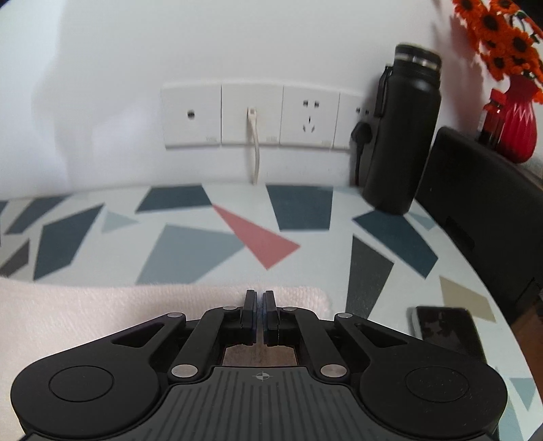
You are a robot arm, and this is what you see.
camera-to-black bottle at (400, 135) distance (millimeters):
279
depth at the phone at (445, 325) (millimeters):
176
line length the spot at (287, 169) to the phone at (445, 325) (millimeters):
310
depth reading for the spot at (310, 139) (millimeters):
359
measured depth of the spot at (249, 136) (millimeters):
350
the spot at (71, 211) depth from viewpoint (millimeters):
314
